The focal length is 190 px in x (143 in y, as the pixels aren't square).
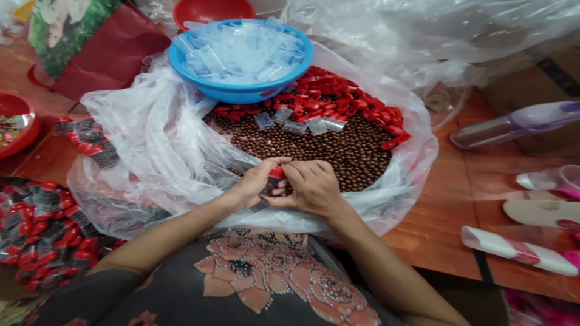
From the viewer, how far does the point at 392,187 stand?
1.444 ft

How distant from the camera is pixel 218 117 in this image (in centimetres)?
45.2

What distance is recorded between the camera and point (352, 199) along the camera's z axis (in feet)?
1.352

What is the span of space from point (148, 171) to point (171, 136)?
10.4 centimetres

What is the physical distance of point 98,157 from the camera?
1.112 feet

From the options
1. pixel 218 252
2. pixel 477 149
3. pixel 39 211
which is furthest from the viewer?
pixel 477 149

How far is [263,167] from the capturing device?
299 millimetres

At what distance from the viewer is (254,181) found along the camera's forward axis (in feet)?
0.948

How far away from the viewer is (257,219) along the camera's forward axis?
33.1cm

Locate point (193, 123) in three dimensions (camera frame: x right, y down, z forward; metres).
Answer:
(-0.190, -0.102, 0.336)

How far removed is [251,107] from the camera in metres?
0.460

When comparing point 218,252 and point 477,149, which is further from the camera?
point 477,149

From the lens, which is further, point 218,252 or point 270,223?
point 270,223

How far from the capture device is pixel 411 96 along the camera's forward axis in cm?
44.7

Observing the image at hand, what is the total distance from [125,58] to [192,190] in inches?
16.80

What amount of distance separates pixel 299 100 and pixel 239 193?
34.6cm

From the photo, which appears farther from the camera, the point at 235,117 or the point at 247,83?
the point at 235,117

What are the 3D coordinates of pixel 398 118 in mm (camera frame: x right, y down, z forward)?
(237, -137, 517)

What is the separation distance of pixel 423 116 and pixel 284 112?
260 mm

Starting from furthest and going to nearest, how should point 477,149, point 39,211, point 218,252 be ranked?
point 477,149 > point 39,211 > point 218,252

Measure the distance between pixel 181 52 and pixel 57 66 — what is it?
293 millimetres

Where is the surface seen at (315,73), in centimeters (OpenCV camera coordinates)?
(6.4, -31.8, 52.5)

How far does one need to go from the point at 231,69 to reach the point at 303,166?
351 mm
